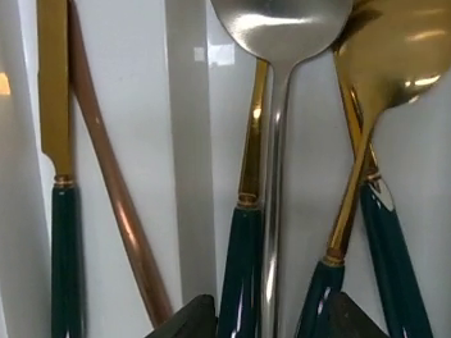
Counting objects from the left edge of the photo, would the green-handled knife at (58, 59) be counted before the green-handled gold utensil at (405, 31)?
yes
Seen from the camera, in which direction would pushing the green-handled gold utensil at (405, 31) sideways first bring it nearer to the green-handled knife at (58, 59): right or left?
left
